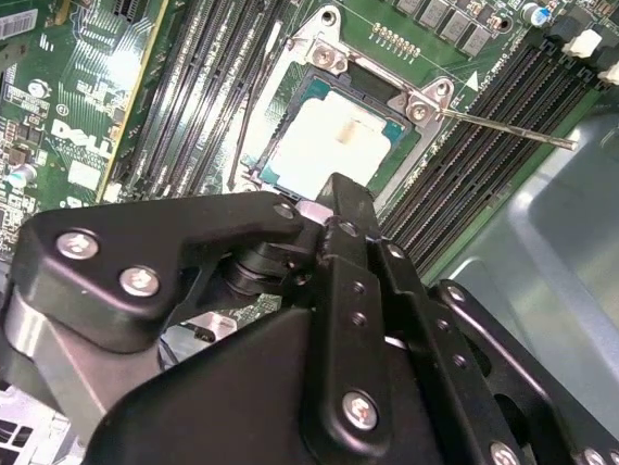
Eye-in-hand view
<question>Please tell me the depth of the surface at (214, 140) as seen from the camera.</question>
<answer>19.3 centimetres</answer>
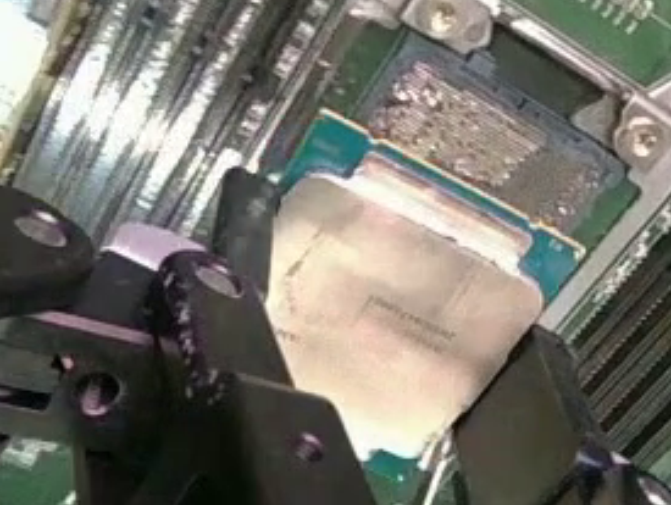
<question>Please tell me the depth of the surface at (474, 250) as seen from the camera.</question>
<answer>14.4 centimetres</answer>
